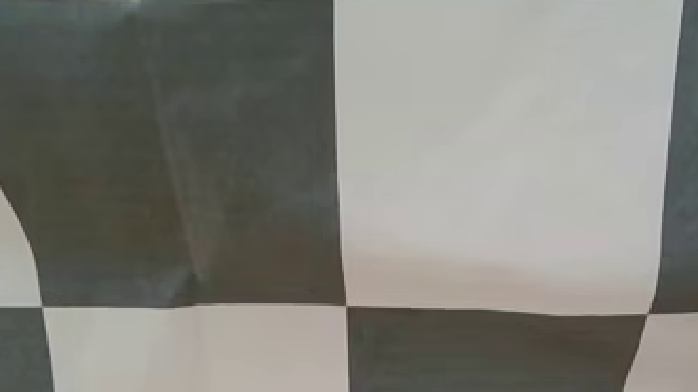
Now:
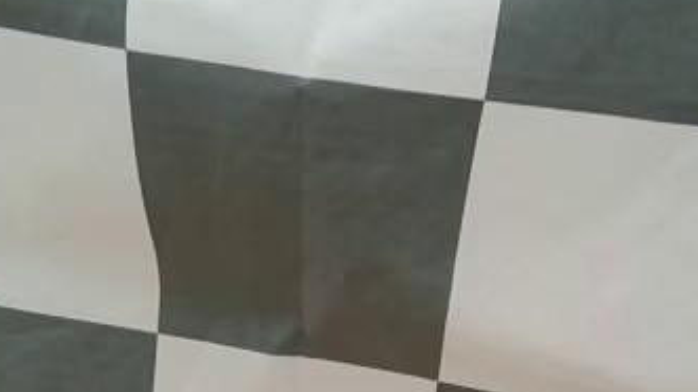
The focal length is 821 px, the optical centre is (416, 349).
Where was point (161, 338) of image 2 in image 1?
[47, 311]
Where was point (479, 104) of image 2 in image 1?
[329, 1]
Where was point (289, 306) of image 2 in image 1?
[175, 254]
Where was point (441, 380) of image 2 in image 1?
[350, 304]
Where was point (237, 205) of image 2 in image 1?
[93, 154]
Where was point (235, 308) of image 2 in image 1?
[117, 266]
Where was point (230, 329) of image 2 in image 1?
[118, 289]
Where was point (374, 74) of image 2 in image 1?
out of view
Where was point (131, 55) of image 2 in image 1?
out of view
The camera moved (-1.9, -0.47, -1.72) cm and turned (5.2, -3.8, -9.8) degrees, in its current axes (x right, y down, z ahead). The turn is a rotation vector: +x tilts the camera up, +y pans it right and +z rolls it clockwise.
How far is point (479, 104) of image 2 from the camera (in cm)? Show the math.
Same point in image 1: (329, 1)
Lens distortion: small
With the camera's turn undone = (329, 1) rotated by (-5.2, 3.8, 9.8) degrees = (438, 82)
Disparity in x = 438 − 479 = -41 px
Pixels from centre = 438 − 416 = 22 px
Depth = (focal length × move right − pixels from centre × move ahead) ÷ disparity = (821 × (-1.9) − 22 × (-1.72)) ÷ (-41) = (-1559.9 − (-37.84)) ÷ (-41) = -1522.06 ÷ (-41) = 37.1 cm
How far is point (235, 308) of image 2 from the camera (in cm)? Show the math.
Same point in image 1: (117, 266)
Lens distortion: small
With the camera's turn undone = (117, 266) rotated by (-5.2, 3.8, 9.8) degrees = (191, 298)
Disparity in x = 191 − 235 = -44 px
Pixels from centre = 191 − 416 = -225 px
Depth = (focal length × move right − pixels from centre × move ahead) ÷ disparity = (821 × (-1.9) − (-225) × (-1.72)) ÷ (-44) = (-1559.9 − 387) ÷ (-44) = -1946.9 ÷ (-44) = 44.2 cm
